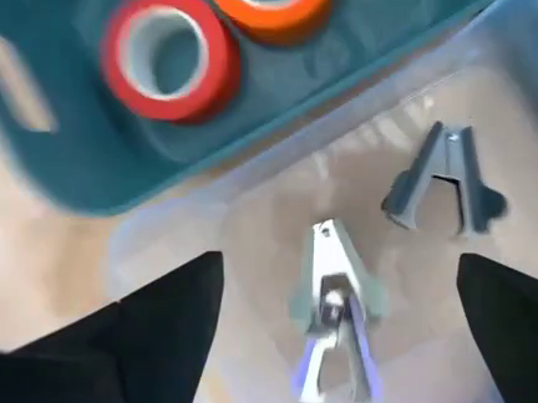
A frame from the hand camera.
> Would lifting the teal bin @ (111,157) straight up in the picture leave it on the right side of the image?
No
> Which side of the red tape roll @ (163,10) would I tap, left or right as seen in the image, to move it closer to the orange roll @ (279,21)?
Left
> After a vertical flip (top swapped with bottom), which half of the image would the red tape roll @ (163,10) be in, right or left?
Left
